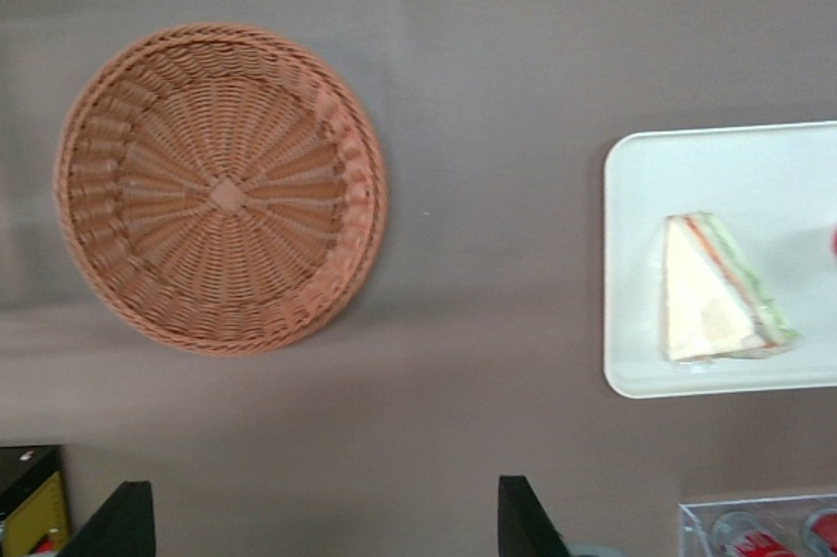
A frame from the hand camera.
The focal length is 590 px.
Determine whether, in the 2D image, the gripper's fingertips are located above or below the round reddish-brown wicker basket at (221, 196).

below

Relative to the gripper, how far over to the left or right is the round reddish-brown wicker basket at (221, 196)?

left: 12.5 centimeters

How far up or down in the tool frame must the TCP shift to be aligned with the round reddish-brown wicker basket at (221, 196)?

up: 5.8 centimeters

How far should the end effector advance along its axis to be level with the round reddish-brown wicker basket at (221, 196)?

41.8 centimeters

